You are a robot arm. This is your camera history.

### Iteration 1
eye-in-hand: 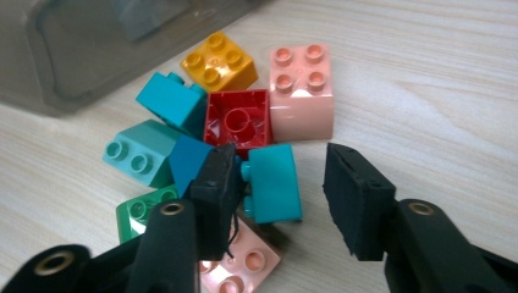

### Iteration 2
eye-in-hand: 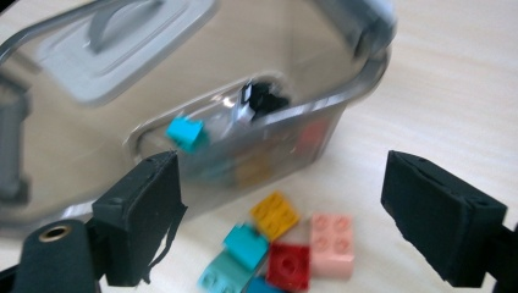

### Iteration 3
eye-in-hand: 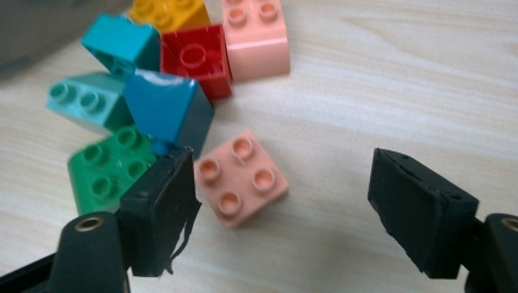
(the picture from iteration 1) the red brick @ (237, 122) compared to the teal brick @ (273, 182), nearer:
the teal brick
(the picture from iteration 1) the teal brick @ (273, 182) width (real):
20 millimeters
